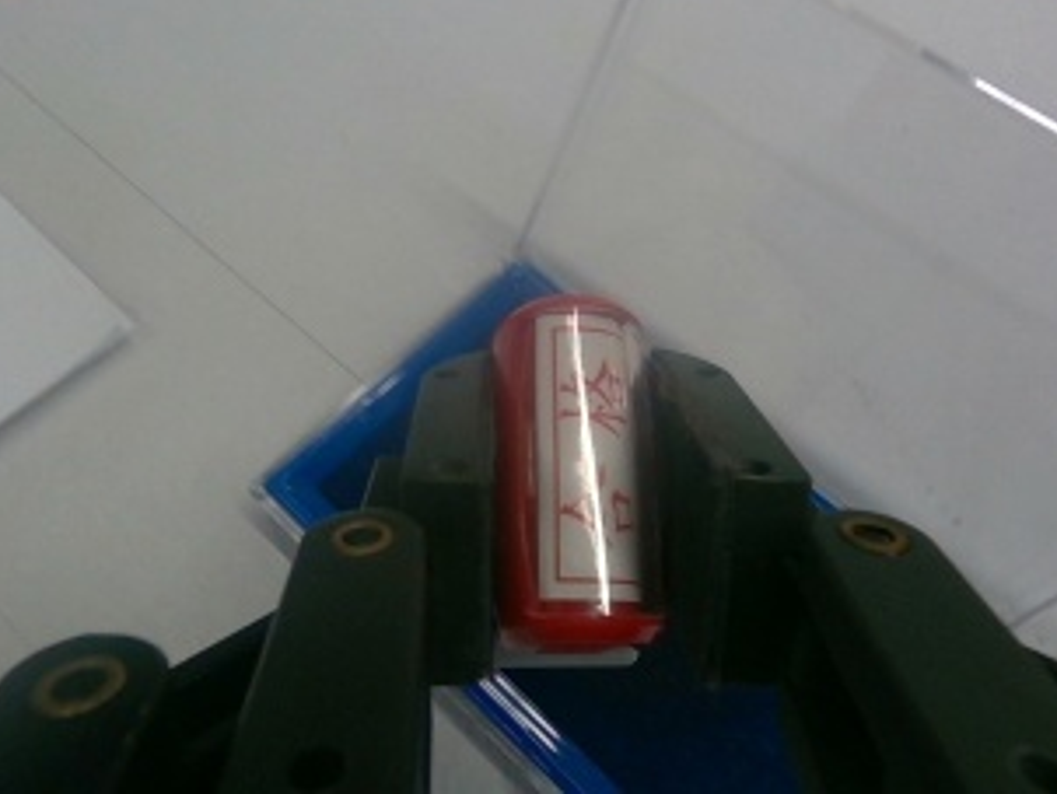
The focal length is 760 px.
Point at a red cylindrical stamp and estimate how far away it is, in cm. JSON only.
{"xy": [579, 543], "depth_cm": 8.9}
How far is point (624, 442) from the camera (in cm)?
9.5
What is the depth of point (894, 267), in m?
0.22
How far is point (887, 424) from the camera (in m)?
0.19
